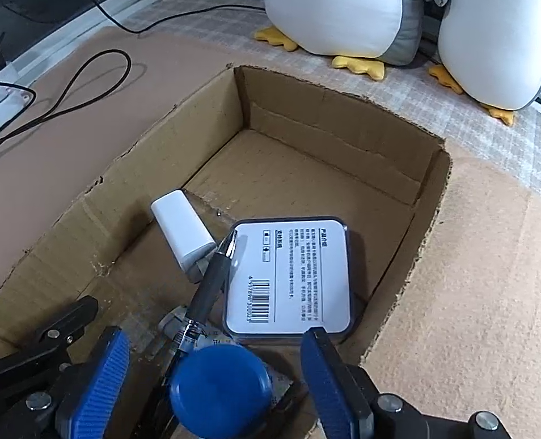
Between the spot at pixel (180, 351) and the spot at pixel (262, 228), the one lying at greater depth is the spot at pixel (262, 228).
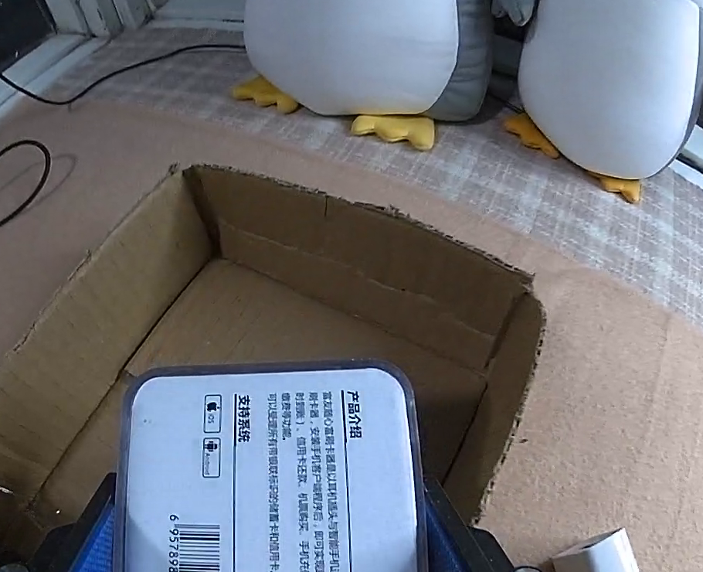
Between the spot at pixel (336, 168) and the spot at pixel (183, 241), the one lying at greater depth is the spot at pixel (336, 168).
